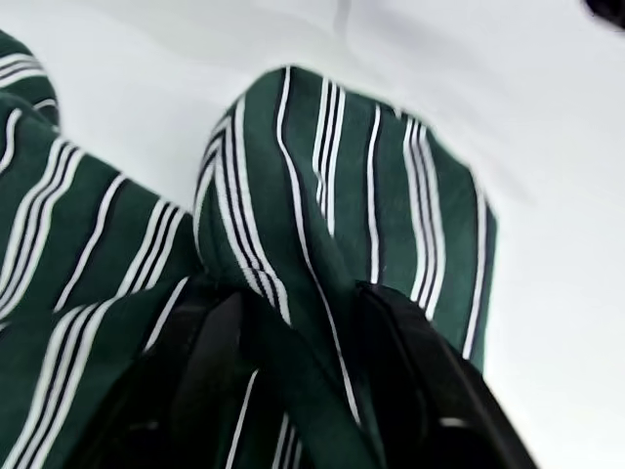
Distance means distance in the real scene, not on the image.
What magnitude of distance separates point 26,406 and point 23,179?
0.084 meters

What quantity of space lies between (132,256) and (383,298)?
0.095 metres

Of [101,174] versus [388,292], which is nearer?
[388,292]

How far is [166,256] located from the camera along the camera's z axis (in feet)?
0.379

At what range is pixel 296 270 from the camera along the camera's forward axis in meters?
0.098

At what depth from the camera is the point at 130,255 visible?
11.4 centimetres

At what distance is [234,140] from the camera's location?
0.109 m

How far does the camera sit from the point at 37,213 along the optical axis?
0.112 m

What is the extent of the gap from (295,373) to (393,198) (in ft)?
0.270

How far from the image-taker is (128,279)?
0.363 ft

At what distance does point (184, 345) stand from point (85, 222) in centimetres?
8.4

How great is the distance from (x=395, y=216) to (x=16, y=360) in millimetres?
141

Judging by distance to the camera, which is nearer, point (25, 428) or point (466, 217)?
point (25, 428)

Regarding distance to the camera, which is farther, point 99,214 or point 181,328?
point 99,214

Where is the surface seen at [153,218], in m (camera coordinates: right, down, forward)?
(-0.063, -0.015, 0.119)

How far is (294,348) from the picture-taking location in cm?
9.0

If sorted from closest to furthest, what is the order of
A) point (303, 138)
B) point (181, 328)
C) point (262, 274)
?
point (181, 328), point (262, 274), point (303, 138)

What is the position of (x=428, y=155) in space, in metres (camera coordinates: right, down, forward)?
(0.055, -0.047, 0.140)

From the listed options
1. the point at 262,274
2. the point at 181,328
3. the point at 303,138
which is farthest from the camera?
the point at 303,138

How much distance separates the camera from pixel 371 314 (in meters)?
0.079

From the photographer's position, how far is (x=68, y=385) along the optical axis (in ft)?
0.296

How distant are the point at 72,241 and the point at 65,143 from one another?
46 mm

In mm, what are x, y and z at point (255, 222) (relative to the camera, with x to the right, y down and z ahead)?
(-19, -11, 100)
